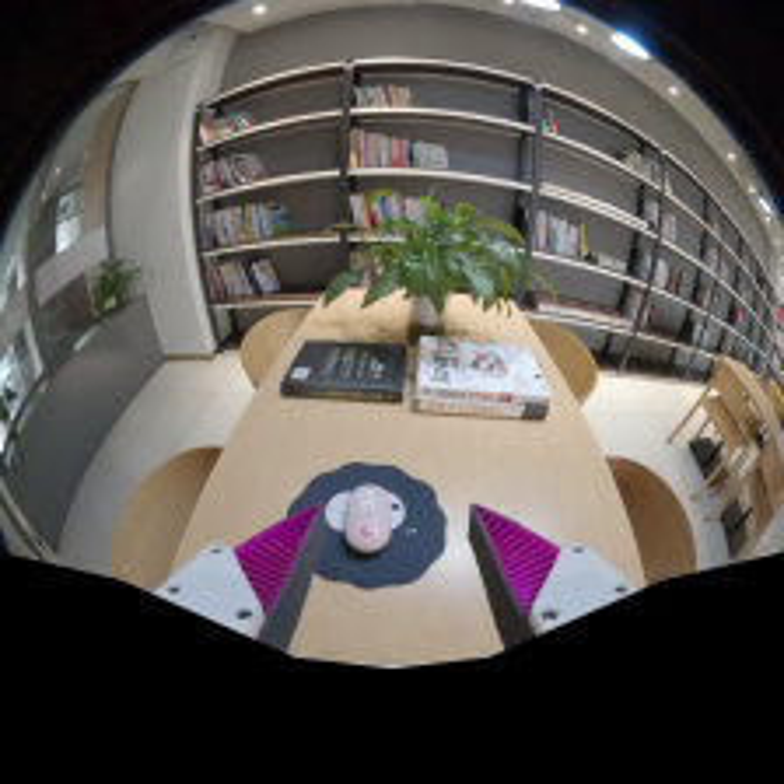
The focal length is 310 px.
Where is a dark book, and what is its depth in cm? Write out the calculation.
Location: (323, 369)
Opposite edges: (292, 368), (404, 373)
Span in pixels = √((404 − 292)² + (373 − 368)²) = 112 px
True span ≈ 23.7 cm
Distance from the camera = focal length × true span / span in pixels = 310 × 23.7 / 112 = 65.6 cm
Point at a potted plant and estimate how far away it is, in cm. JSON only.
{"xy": [425, 278], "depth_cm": 55.6}
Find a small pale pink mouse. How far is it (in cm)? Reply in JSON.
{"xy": [369, 509], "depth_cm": 36.8}
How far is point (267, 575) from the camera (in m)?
0.09
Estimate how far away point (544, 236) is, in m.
1.63
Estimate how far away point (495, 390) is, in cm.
54.7
